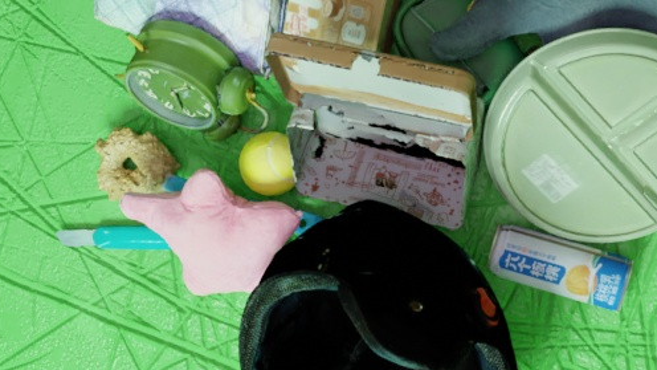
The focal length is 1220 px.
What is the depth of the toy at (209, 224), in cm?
121.0
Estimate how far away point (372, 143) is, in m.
1.060
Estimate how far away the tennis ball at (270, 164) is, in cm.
122.7
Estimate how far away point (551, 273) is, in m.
1.155
